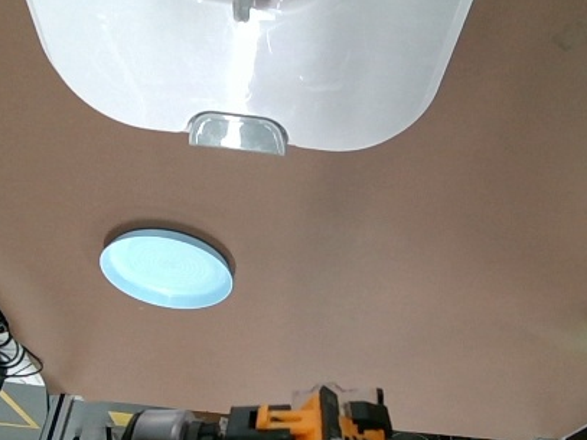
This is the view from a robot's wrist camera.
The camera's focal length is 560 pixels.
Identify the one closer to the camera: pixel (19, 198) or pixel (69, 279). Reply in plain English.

Between pixel (69, 279) and pixel (19, 198), the nearer to the camera turns out to be pixel (19, 198).

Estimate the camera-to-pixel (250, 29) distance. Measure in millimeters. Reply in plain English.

The z-distance from the camera to pixel (250, 29) is 313 millimetres.

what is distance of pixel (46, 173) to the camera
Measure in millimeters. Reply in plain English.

From the lens, pixel (46, 173) is about 660 millimetres away.

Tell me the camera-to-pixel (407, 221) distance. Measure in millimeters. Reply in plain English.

Pixel (407, 221) appears at a camera distance of 675 millimetres.

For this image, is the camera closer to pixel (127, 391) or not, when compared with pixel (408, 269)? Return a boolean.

false

